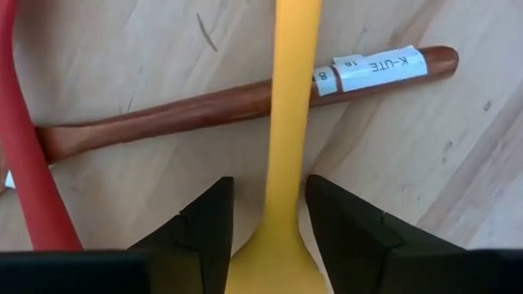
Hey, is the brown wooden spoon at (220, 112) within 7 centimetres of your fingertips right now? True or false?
true

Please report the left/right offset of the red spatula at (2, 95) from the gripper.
left 3.2 inches

